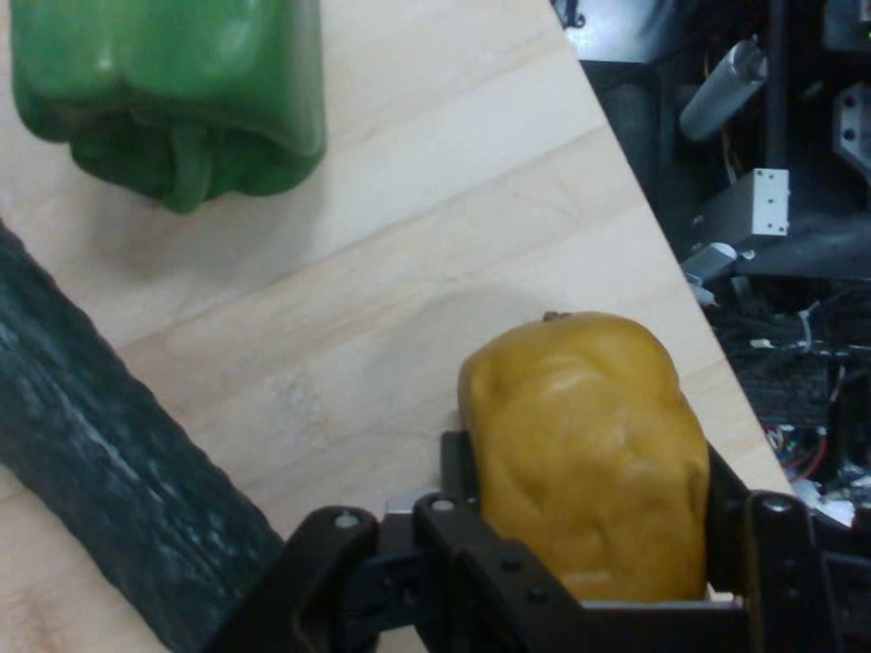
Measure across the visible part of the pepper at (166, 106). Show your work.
Physical size ≈ 6.6 cm
Edges: (17, 106), (323, 106)
Size in the image = 323 − 17 = 306 px
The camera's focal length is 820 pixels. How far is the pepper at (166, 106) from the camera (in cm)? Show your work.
Distance from the camera = focal length × physical size / size in the image = 820 × 6.6 / 306 = 17.7 cm
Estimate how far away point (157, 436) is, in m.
0.194
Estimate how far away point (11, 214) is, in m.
0.226
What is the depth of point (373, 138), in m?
0.229
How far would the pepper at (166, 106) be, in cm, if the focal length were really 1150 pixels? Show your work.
Distance from the camera = focal length × physical size / size in the image = 1150 × 6.6 / 306 = 24.8 cm
